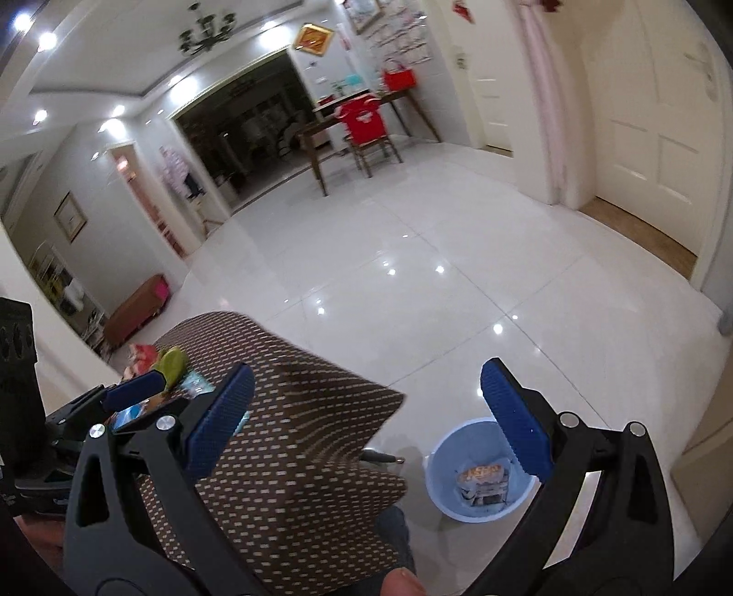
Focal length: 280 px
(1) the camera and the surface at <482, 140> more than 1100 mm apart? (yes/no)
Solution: Yes
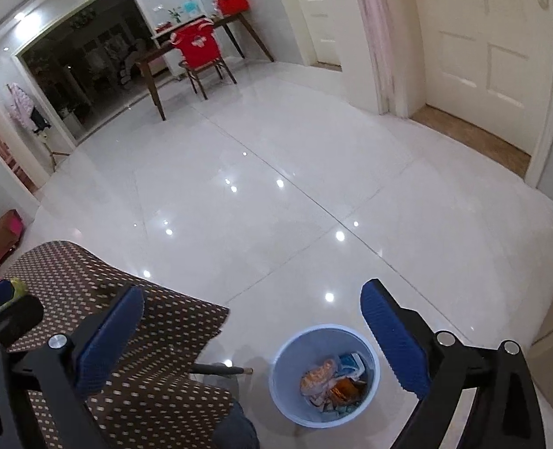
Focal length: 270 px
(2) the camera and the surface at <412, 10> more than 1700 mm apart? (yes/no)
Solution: No
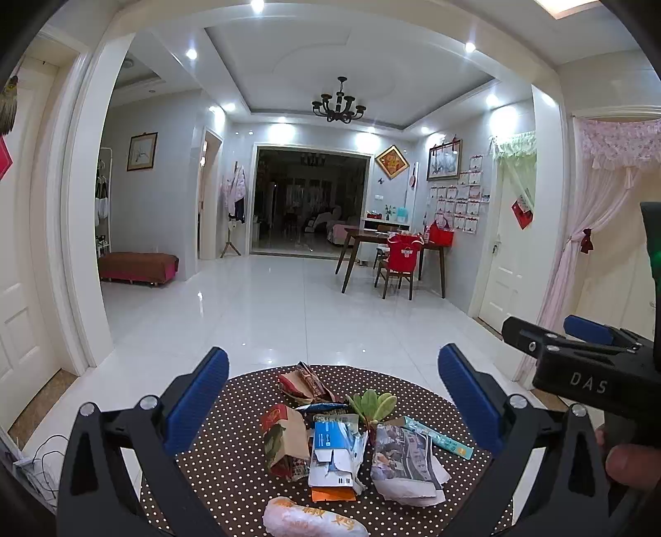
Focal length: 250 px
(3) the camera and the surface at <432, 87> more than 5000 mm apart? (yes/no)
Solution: No
